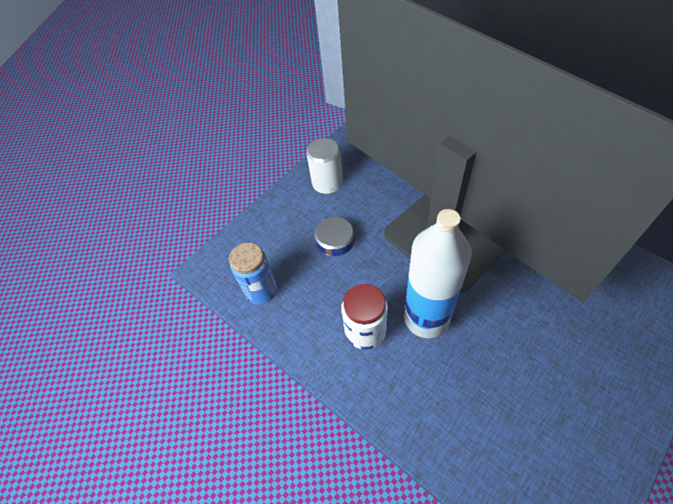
In this photo, of the can at (x=324, y=165) and the surface at (x=538, y=270), the one closer to the camera is the surface at (x=538, y=270).
In this photo, of the jar at (x=253, y=273) and the surface at (x=226, y=431), the one closer to the camera is the jar at (x=253, y=273).
In this photo, of the surface at (x=282, y=457) and the surface at (x=532, y=128), the one closer to the camera is the surface at (x=532, y=128).
In this photo, of the surface at (x=170, y=250) and the surface at (x=493, y=194), the one closer to the camera is the surface at (x=493, y=194).
The distance between the lens and the surface at (x=400, y=409) is 766 millimeters.
The jar at (x=253, y=273) lies at a distance from the can at (x=324, y=165) of about 303 millimeters.
The vector from the surface at (x=226, y=431) to the surface at (x=282, y=457) has a length of 232 millimeters.
